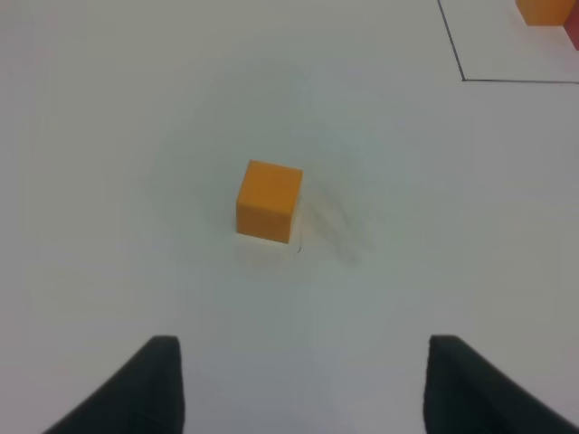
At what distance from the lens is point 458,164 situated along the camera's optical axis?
44.6 cm

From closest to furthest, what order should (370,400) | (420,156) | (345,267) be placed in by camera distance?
(370,400)
(345,267)
(420,156)

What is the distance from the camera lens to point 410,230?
41.2cm

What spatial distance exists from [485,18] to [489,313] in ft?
1.054

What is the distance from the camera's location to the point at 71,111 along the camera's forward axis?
0.473m

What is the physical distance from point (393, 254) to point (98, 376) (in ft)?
0.708

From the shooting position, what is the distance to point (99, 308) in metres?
0.375

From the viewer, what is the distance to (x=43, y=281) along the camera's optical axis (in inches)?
15.18

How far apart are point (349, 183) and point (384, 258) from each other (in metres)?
0.071

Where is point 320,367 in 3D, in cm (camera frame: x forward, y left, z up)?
(35.5, -2.1, -9.9)

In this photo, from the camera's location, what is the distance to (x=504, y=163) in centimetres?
44.9

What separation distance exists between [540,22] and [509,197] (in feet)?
0.749

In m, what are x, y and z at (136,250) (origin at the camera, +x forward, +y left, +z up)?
(0.400, 0.110, -0.026)

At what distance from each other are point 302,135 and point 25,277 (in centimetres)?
23.7

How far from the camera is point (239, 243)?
0.404 metres

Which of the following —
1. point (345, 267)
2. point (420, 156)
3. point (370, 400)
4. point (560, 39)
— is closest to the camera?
point (370, 400)

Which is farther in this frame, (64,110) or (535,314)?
(64,110)

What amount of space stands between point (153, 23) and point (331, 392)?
0.390 m

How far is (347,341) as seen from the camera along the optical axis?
1.195ft

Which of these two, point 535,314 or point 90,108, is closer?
point 535,314

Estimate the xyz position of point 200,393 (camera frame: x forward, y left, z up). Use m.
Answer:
(0.345, 0.055, -0.112)

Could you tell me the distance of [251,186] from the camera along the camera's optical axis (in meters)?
0.368

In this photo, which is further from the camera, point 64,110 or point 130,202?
point 64,110
